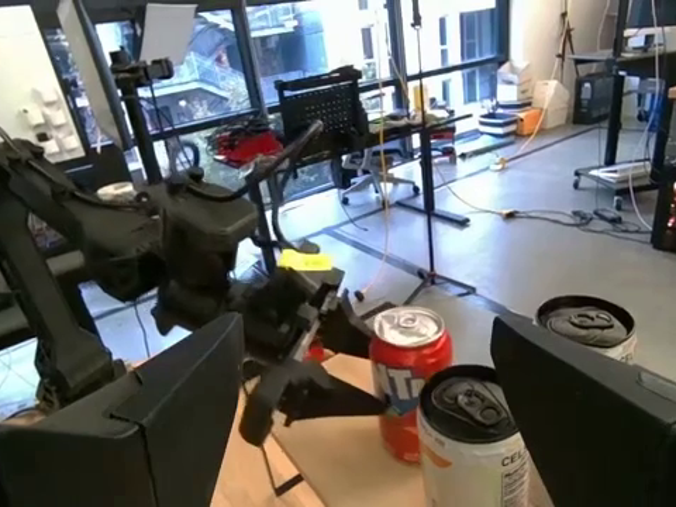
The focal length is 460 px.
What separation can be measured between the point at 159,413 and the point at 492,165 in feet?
15.601

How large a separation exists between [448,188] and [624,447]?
4152 mm

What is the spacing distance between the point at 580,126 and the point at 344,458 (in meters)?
5.991

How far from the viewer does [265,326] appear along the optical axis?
36.8cm

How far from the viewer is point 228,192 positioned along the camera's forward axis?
36.3 cm

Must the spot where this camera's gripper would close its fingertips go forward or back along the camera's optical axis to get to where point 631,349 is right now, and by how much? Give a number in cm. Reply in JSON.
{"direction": "forward", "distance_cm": 15.0}

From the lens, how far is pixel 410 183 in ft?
12.748

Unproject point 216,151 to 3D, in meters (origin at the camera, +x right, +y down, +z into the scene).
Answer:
(-0.745, -0.625, 2.779)

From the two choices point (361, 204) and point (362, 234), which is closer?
point (362, 234)

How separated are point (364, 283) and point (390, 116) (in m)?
1.112

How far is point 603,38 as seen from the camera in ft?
17.255

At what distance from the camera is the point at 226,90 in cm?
361.9

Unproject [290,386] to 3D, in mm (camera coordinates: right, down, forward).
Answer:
(-34, 95, 326)

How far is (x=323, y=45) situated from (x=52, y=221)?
390.2 cm

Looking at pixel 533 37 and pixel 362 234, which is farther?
pixel 533 37

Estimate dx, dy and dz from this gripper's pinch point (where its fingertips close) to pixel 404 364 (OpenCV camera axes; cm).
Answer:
(3.9, 6.3, 22.9)

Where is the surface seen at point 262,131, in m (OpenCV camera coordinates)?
(-0.441, -0.714, 2.663)

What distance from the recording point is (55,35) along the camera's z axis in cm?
300.2

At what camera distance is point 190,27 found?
126.79 inches

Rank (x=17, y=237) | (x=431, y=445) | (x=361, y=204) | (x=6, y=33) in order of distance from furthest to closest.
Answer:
(x=361, y=204) → (x=6, y=33) → (x=17, y=237) → (x=431, y=445)

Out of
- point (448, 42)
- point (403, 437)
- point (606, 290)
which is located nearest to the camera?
point (403, 437)

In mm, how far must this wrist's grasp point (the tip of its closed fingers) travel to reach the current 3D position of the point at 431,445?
145

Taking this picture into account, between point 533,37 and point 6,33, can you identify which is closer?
point 6,33

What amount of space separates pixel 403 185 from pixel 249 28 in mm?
1780

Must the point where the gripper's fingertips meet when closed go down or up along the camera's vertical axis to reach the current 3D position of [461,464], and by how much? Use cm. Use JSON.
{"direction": "down", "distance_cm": 8.2}

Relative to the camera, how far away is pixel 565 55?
537.4 centimetres

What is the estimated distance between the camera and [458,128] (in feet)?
17.816
